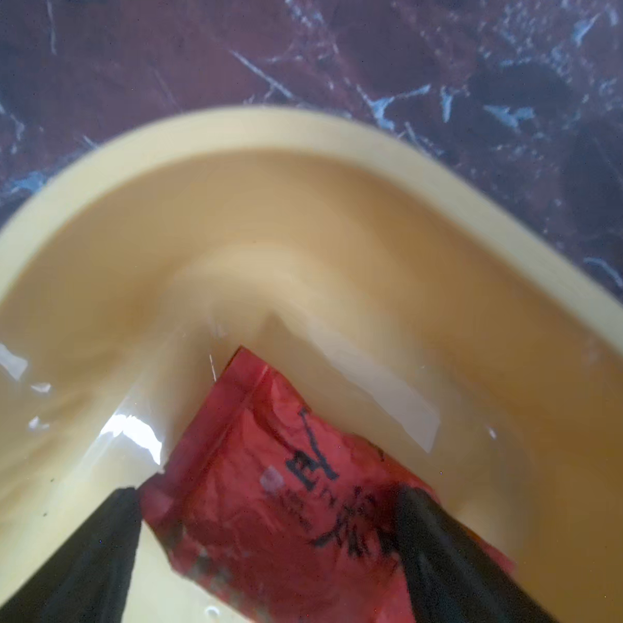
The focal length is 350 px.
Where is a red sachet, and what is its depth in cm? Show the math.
Pixel: (268, 507)
Opposite edges: (180, 438), (409, 599)
Size in the image = √((409 − 180)² + (599 − 438)²) = 280 px
True size ≈ 7.0 cm
Distance = focal length × true size / size in the image = 350 × 7.0 / 280 = 8.8 cm
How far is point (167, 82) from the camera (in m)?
0.114
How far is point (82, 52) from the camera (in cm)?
11.3
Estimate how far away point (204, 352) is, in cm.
11.4
